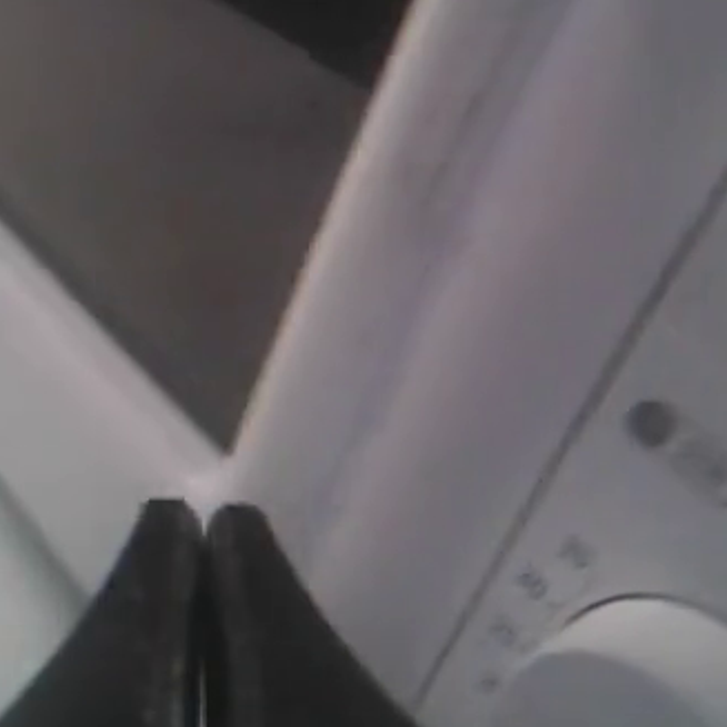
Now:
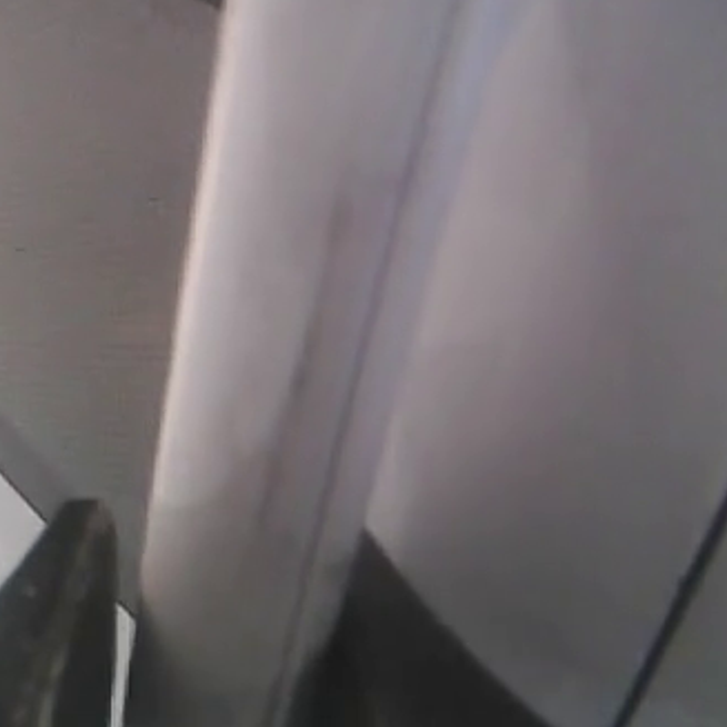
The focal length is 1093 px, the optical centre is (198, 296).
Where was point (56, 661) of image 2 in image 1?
on the gripper
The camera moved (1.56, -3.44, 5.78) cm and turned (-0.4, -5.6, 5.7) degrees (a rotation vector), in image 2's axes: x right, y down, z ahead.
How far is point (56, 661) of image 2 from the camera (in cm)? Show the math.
Same point in image 1: it moves with the camera, so can't triangulate
Depth by eye: about 8.3 cm
